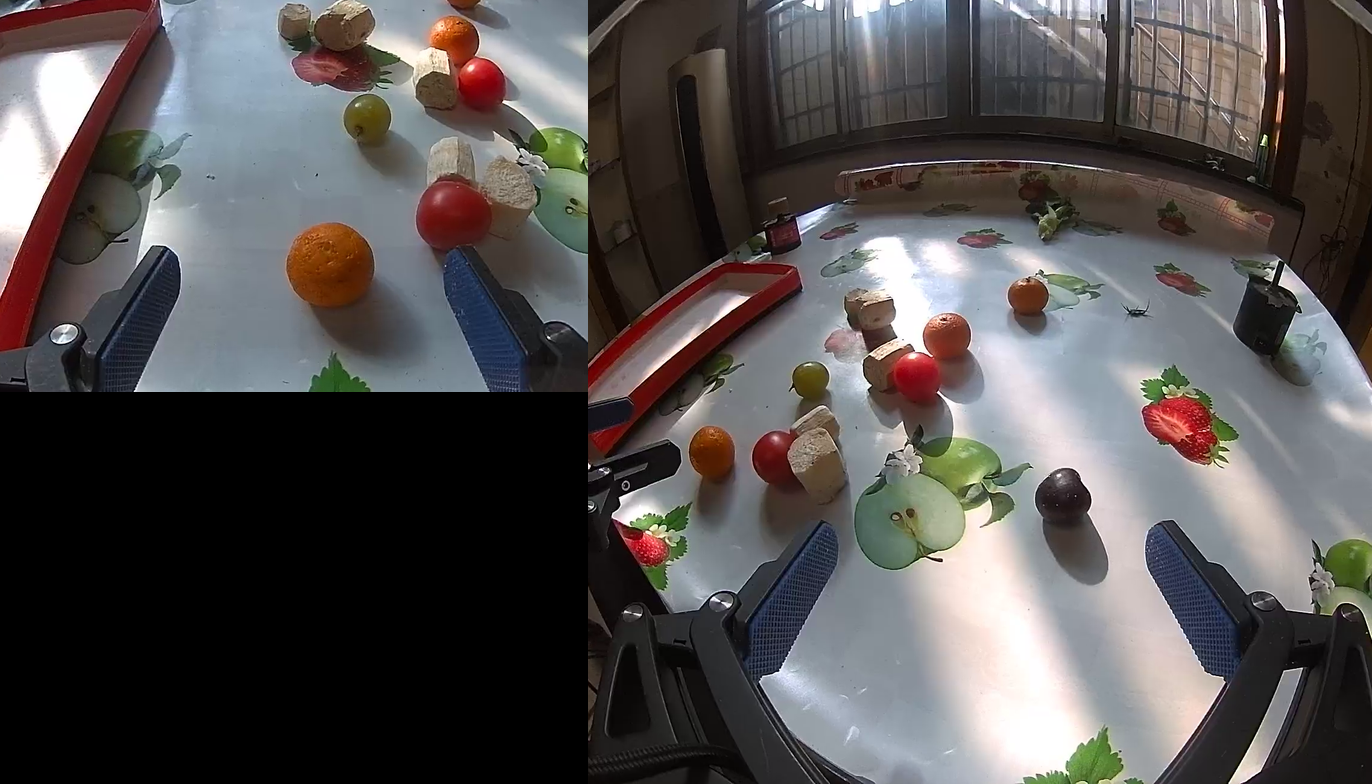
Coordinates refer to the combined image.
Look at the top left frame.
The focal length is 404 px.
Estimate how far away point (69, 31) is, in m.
0.32
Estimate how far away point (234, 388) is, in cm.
13.7
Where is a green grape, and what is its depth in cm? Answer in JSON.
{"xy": [367, 118], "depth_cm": 21.1}
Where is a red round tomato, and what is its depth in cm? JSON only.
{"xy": [453, 213], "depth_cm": 16.2}
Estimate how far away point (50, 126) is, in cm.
23.5
